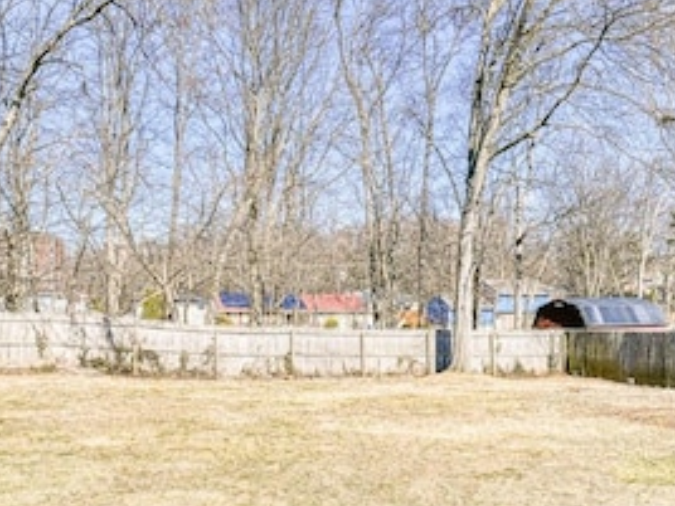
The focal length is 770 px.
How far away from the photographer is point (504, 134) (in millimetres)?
17336

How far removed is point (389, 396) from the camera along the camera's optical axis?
1272 cm

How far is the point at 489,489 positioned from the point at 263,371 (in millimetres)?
11169

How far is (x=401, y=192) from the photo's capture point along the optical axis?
2613cm

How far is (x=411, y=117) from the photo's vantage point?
24.2 meters

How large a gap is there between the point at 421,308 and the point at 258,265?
1410cm

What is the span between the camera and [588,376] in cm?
1805

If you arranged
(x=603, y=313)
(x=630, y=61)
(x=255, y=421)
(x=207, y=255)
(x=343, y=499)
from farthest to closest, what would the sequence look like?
1. (x=207, y=255)
2. (x=603, y=313)
3. (x=630, y=61)
4. (x=255, y=421)
5. (x=343, y=499)

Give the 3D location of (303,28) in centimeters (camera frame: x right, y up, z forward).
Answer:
(-100, 668, 2333)

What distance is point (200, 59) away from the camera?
73.4 feet

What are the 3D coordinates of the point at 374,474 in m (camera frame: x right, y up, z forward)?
(0.31, -1.86, 6.34)

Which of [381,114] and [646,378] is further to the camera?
[381,114]

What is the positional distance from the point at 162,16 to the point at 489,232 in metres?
22.1

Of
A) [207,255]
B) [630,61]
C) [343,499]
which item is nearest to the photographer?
[343,499]

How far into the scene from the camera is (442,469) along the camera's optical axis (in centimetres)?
659

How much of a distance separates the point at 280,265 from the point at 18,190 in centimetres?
881

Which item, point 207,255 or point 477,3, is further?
point 207,255

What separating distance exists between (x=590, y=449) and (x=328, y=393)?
6.29 m

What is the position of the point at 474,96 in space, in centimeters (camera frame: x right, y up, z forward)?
(303, 341, 1698)

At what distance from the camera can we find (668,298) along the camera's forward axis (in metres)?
41.8

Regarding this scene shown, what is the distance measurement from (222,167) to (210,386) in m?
9.98

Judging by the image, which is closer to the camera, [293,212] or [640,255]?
[293,212]

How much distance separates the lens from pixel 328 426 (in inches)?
359
